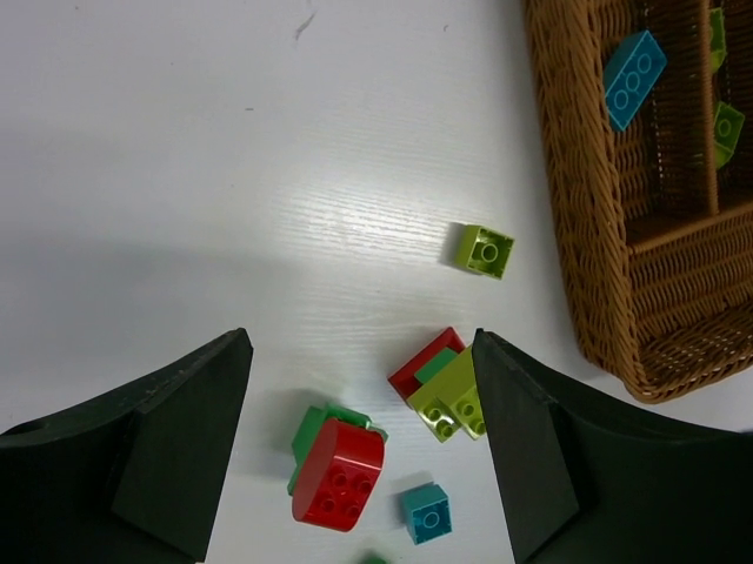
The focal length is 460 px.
[request] narrower than 2 centimeters, the small yellow-green brick at x=485, y=250?
[A] No
[B] Yes
[reply] A
[request] What's the camera depth reading for the small yellow-green brick at x=485, y=250?
[A] 10 centimeters
[B] 62 centimeters
[C] 18 centimeters
[D] 34 centimeters
[reply] D
[request] need width of the small cyan brick at x=425, y=512
[A] 2 centimeters
[B] 4 centimeters
[reply] B
[request] What's the depth of the small cyan brick at x=425, y=512 in this frame?
[A] 142 centimeters
[B] 35 centimeters
[C] 70 centimeters
[reply] B
